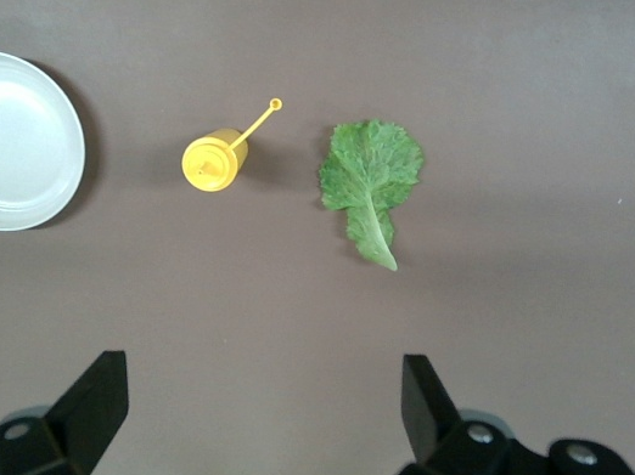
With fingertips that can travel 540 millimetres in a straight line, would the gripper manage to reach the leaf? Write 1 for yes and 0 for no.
1

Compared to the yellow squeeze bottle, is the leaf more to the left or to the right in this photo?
Right

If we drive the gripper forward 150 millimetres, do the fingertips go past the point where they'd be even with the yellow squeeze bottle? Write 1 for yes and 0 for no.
0

